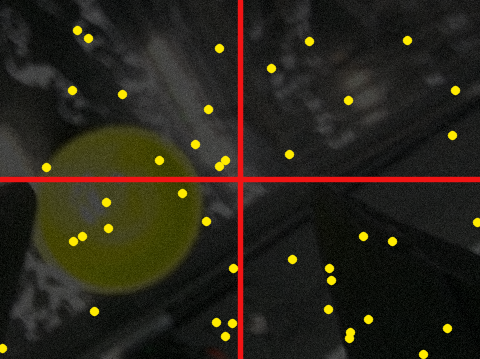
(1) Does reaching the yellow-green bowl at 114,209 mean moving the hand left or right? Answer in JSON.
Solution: {"value": "left"}
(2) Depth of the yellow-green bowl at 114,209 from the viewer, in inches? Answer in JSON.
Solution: {"value_in": 13.6}
